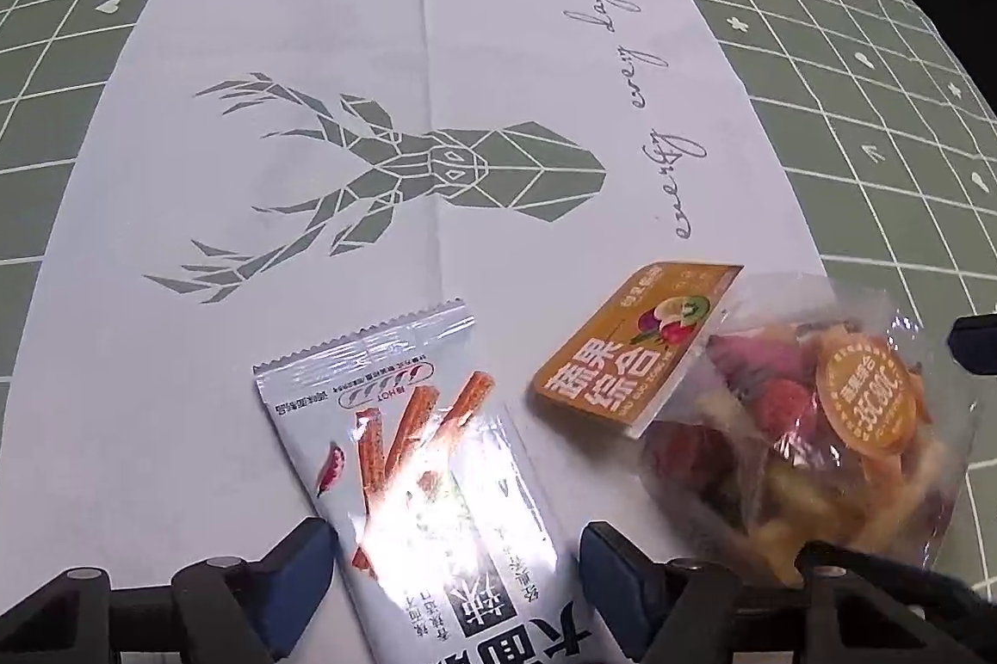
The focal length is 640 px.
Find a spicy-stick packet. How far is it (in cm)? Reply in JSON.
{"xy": [448, 525], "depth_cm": 15.6}
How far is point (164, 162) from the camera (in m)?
0.209
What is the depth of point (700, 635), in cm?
7.8
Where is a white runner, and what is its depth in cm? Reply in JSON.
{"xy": [370, 26], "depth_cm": 25.2}
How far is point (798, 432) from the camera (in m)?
0.134
